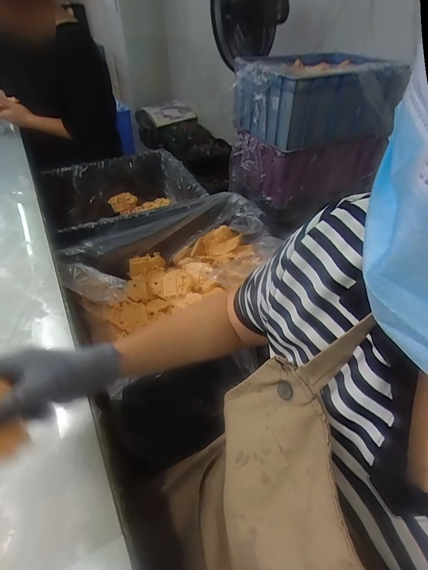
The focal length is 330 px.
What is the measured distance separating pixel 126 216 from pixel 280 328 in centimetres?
67.8

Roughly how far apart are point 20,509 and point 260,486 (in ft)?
0.82

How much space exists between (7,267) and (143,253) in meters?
0.32

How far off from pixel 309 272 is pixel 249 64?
4.211ft

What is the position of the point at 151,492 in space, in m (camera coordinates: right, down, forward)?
(-0.093, 0.309, 0.486)

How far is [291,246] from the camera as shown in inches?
10.96

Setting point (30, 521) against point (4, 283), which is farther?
point (4, 283)

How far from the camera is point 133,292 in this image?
2.830 ft

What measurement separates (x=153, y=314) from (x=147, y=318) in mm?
20

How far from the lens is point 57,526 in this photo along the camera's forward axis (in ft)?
1.05

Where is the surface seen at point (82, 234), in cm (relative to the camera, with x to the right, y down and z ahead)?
(-32.2, -12.4, 79.9)

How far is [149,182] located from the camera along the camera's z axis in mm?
1275

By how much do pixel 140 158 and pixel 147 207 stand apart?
0.18 meters

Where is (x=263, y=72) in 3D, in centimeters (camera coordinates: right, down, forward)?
(18.1, -78.0, 119.9)

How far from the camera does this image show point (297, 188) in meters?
1.33

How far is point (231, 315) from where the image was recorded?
0.44 meters

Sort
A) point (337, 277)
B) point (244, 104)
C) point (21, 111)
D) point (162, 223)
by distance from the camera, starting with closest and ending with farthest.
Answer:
point (337, 277), point (162, 223), point (21, 111), point (244, 104)

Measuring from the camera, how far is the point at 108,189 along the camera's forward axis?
3.938ft

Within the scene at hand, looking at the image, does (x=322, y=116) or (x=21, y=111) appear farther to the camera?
(x=322, y=116)

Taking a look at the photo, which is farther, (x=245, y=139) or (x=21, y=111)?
(x=245, y=139)

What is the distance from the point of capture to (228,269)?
0.81 meters

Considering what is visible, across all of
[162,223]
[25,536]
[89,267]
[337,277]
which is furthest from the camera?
[162,223]

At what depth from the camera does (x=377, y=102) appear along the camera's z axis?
1.25m
